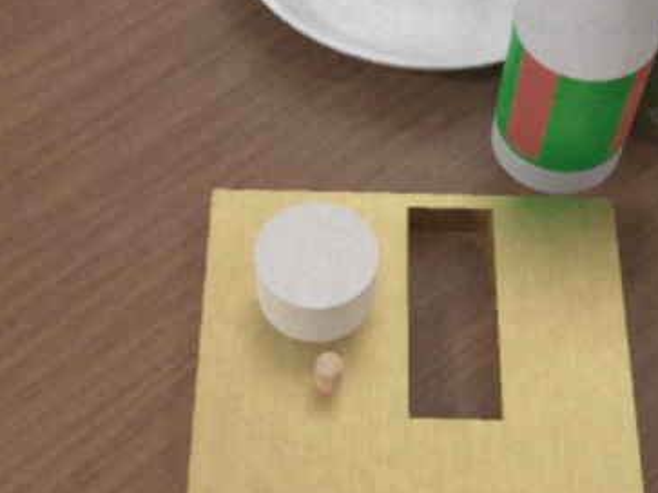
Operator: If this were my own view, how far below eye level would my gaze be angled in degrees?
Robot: 59
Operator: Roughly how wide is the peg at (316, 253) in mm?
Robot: 44
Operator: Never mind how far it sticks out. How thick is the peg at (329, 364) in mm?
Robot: 9
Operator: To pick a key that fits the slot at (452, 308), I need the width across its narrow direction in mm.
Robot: 33
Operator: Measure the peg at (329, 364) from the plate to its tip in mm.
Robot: 14
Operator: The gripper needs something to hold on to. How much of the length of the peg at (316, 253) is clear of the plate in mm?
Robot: 26
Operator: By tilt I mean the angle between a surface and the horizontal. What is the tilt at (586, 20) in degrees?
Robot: 60
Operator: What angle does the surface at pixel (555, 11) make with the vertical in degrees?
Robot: 30
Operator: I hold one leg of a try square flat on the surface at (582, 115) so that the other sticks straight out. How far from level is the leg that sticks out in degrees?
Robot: 0
